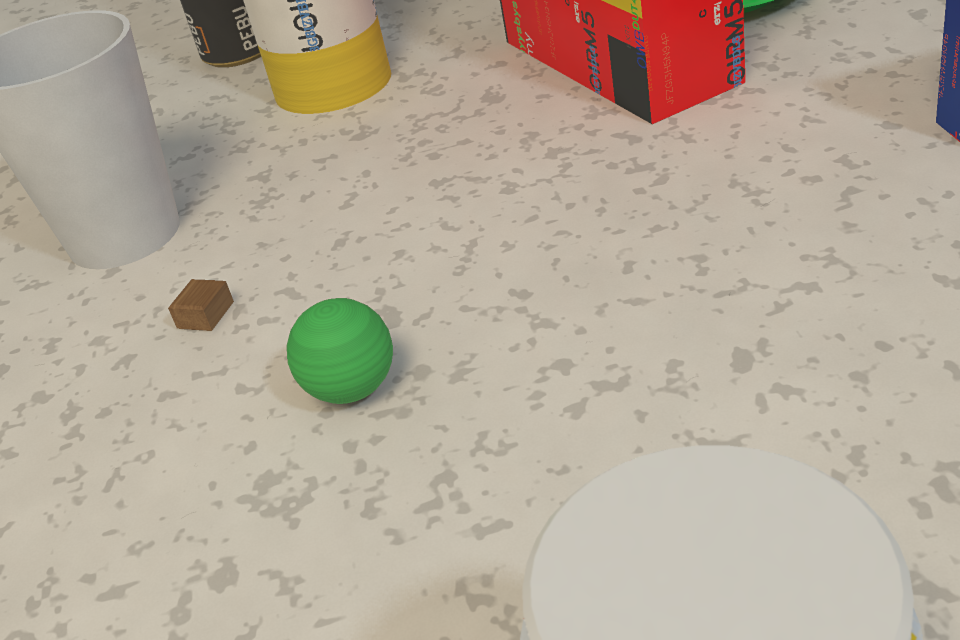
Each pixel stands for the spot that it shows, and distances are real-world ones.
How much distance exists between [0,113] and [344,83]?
216mm

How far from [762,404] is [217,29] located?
19.09 inches

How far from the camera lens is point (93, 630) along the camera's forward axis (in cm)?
38.2

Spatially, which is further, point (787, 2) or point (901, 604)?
point (787, 2)

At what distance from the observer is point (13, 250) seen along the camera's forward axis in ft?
1.99

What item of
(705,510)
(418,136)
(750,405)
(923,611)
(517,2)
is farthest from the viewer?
(517,2)

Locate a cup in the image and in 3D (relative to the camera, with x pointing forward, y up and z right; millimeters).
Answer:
(86, 137), at (523, 86, -186)

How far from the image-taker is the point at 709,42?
584 millimetres

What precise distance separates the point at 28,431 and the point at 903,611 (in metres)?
0.39

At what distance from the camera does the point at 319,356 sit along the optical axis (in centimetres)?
42.7

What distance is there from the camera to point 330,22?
2.112ft

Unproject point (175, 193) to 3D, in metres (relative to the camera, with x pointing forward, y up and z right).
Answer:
(0.626, 0.072, -0.173)

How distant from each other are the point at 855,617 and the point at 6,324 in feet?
1.51

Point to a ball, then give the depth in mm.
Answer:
(339, 350), 427 mm

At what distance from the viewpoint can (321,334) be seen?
0.43 metres

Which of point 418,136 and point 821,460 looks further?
point 418,136

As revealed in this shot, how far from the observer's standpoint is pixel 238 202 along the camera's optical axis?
23.82 inches

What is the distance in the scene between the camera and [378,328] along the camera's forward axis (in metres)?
0.44

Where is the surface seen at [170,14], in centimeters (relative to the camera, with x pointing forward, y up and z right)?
(86.3, 23.9, -24.2)
